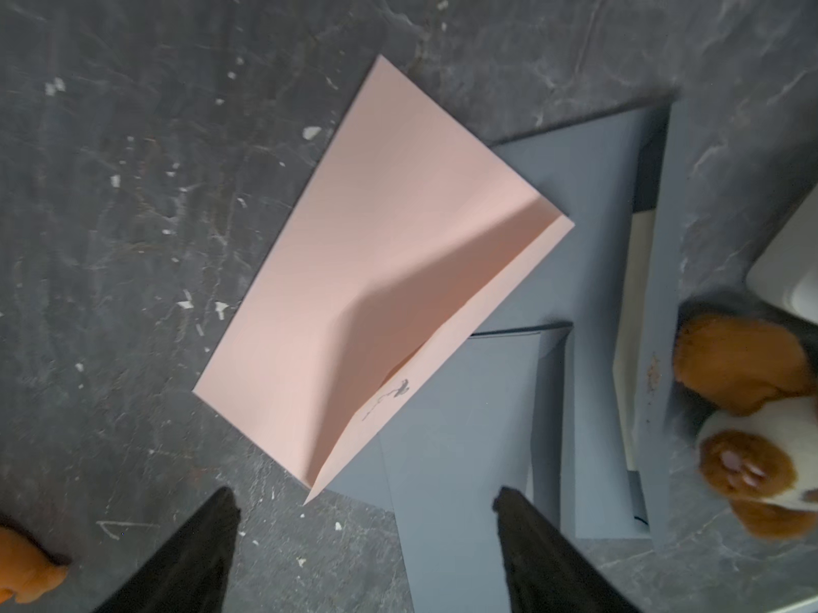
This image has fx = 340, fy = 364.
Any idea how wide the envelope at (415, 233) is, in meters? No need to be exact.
0.11 meters.
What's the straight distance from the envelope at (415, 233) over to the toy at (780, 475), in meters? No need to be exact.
0.18 meters.
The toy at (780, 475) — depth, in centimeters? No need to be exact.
14 centimeters.
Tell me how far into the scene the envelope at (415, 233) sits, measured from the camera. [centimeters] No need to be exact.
18 centimeters.
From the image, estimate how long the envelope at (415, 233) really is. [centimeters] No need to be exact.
22 centimeters.
